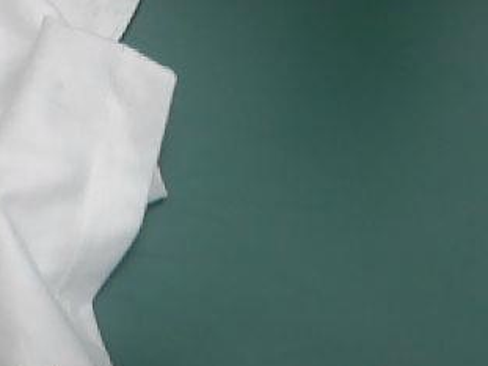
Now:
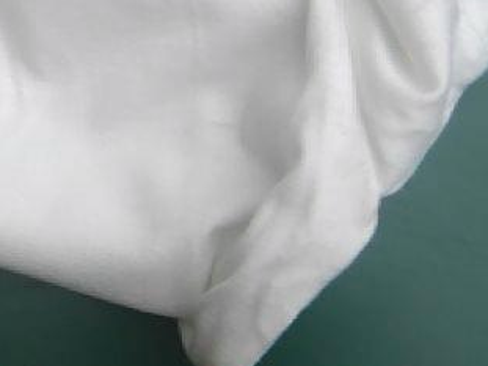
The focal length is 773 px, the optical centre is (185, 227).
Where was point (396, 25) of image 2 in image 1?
out of view
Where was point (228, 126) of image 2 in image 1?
out of view
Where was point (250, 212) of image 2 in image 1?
out of view
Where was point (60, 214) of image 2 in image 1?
out of view
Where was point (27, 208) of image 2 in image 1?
out of view
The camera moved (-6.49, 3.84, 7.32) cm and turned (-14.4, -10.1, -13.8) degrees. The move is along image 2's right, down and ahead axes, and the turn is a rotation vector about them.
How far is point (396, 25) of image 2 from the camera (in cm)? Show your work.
Same point in image 1: out of view, so can't triangulate
Depth by eye ≈ 15.2 cm
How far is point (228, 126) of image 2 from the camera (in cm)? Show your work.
Same point in image 1: out of view, so can't triangulate
Depth by eye ≈ 18.8 cm
